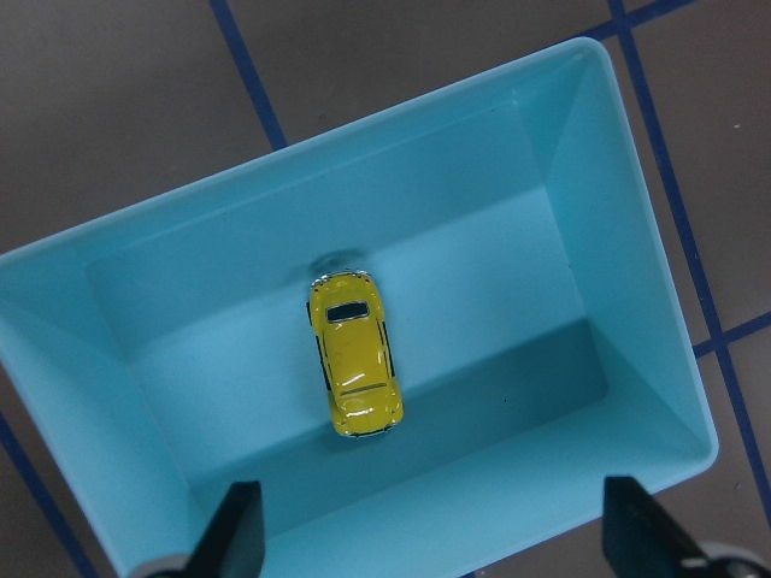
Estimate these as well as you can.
For the TCP to reach the yellow beetle car, what translation is needed in the TCP frame? -> 3.8cm left, then 2.6cm up, then 18.0cm forward
